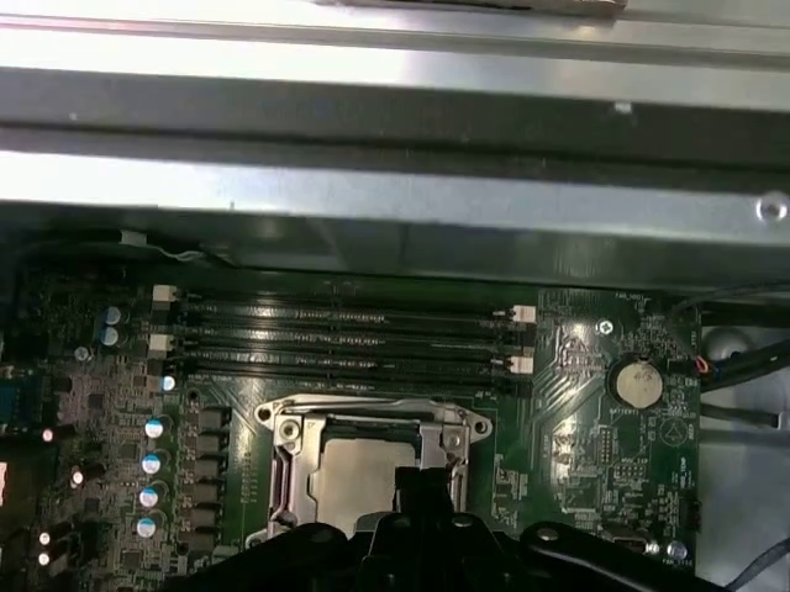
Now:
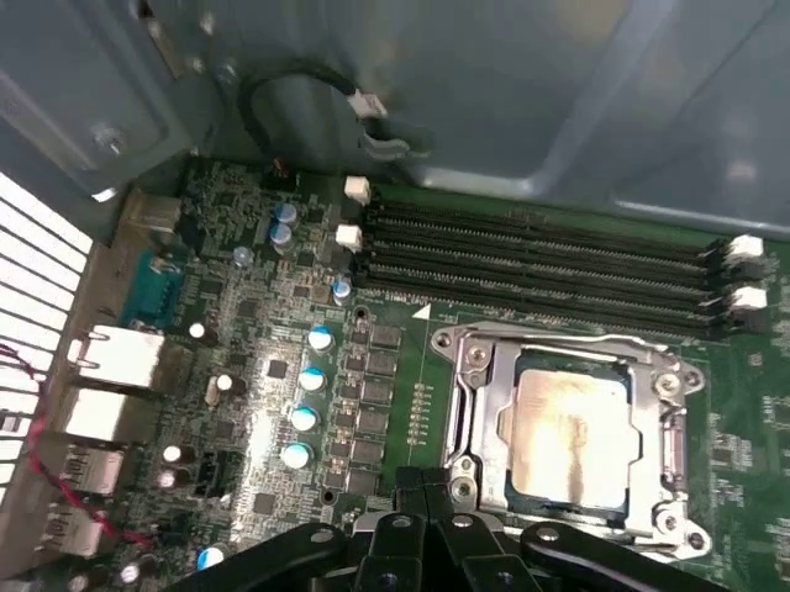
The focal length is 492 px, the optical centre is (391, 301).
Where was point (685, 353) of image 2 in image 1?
[478, 403]
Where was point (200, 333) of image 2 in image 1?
[50, 437]
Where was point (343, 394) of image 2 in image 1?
[185, 466]
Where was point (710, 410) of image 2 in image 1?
[495, 451]
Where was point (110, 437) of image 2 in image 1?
out of view
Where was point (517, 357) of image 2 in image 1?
[322, 429]
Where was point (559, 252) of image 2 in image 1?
[365, 322]
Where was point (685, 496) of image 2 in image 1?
hidden
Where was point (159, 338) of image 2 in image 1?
[4, 464]
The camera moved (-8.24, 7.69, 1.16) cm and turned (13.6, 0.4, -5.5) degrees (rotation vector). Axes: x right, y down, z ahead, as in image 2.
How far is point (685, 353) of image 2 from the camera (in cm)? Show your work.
In image 1: (478, 403)
Lens distortion: small
Without the rotation = (478, 403) rotated by (-13.6, -0.4, 5.5) degrees = (465, 542)
Disparity in x = 465 - 685 = -220 px
Pixels from centre = 465 - 391 = 74 px
Depth = (focal length * move right - pixels from centre * move ahead) / disparity = (492 * (-8.24) - 74 * 1.16) / (-220) = (-4054.08 - 85.84) / (-220) = -4139.92 / (-220) = 18.8 cm
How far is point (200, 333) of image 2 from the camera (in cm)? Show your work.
In image 1: (50, 437)
Lens distortion: small
Without the rotation = (50, 437) rotated by (-13.6, -0.4, 5.5) degrees = (-6, 536)
Disparity in x = -6 - 200 = -206 px
Pixels from centre = -6 - 391 = -397 px
Depth = (focal length * move right - pixels from centre * move ahead) / disparity = (492 * (-8.24) - (-397) * 1.16) / (-206) = (-4054.08 - (-460.52)) / (-206) = -3593.56 / (-206) = 17.4 cm
